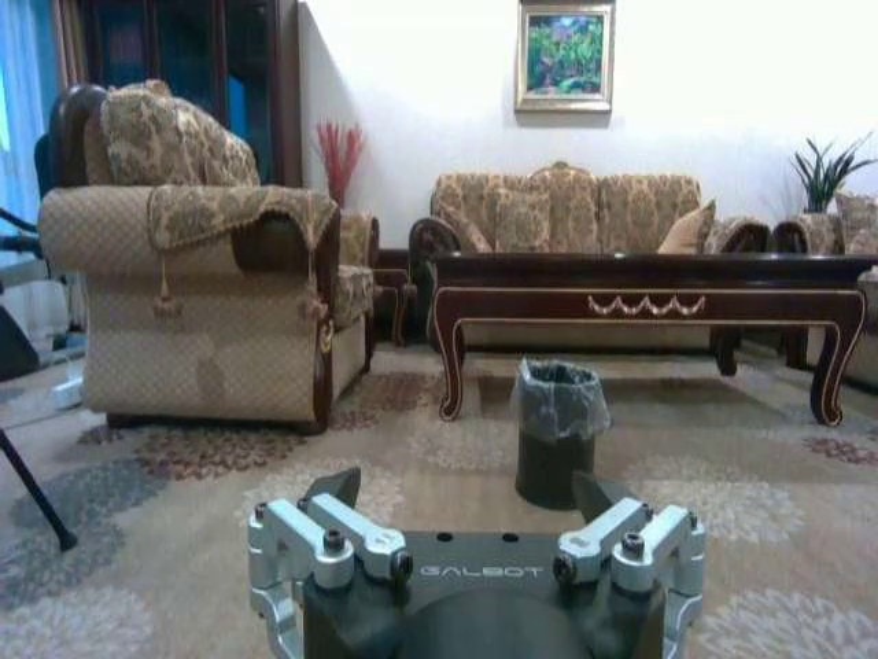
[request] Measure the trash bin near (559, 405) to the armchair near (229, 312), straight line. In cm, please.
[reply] About 117.6 cm.
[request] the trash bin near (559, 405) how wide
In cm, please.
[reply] About 20.3 cm.
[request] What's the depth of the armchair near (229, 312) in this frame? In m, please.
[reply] About 1.599 m.
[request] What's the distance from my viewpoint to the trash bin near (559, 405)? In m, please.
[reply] About 1.156 m.
